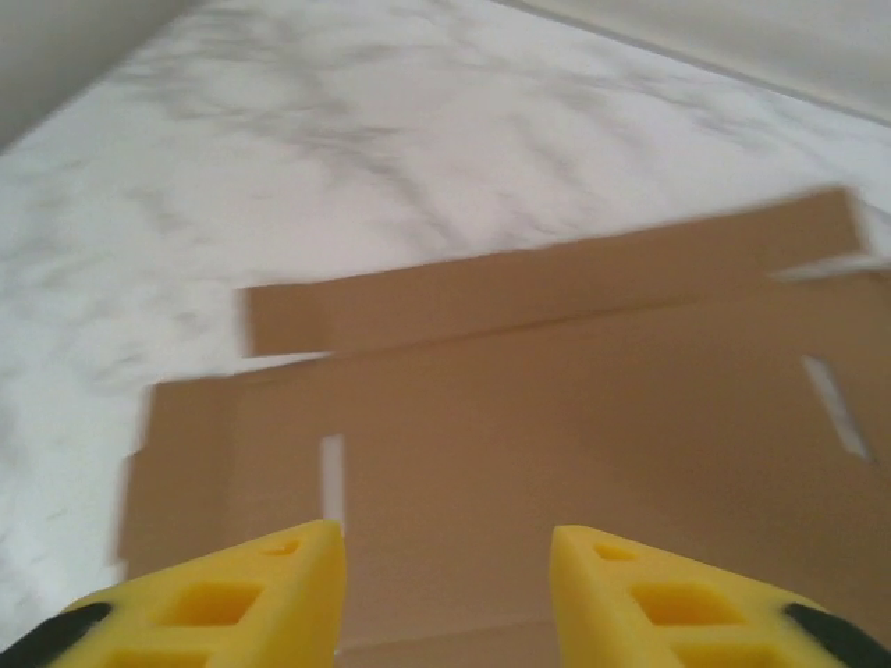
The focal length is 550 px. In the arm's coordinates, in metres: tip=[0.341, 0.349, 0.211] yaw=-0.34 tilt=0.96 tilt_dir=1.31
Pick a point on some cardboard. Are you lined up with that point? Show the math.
Cardboard: at (557, 391)
Spot straight below the gripper: (492, 616)
Gap right in the picture ≈ 0.040 m
Gap up in the picture ≈ 0.114 m
Picture right, in the arm's axes = (cos(yaw), sin(yaw)) = (cos(-0.34), sin(-0.34)) = (0.943, -0.333)
Picture up, in the arm's axes = (-sin(yaw), cos(yaw)) = (0.333, 0.943)
Move = gap right × picture right + gap up × picture up = 0.040 × (0.943, -0.333) + 0.114 × (0.333, 0.943) = (0.076, 0.094) m
Goal = tip + move = (0.341, 0.349) + (0.076, 0.094) = (0.417, 0.443) m
Distance to move = √(0.076² + 0.094²) = 0.121 m
Lined up (within 0.02 m)? 0.121 ≥ 0.02, so no
